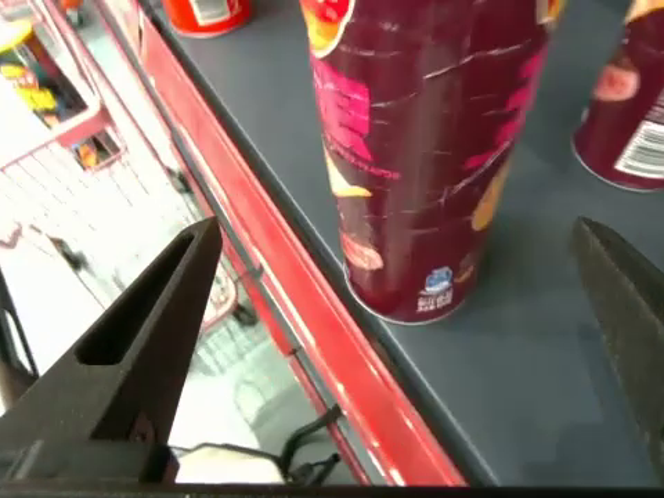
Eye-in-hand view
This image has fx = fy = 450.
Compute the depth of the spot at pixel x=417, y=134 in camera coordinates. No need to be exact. 112 mm
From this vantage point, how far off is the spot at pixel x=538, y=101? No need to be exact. 277 mm
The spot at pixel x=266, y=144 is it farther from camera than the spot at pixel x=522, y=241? yes
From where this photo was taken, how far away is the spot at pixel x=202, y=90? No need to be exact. 334 mm
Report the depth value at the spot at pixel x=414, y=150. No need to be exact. 117 mm
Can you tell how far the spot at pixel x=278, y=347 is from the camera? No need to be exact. 1159 mm
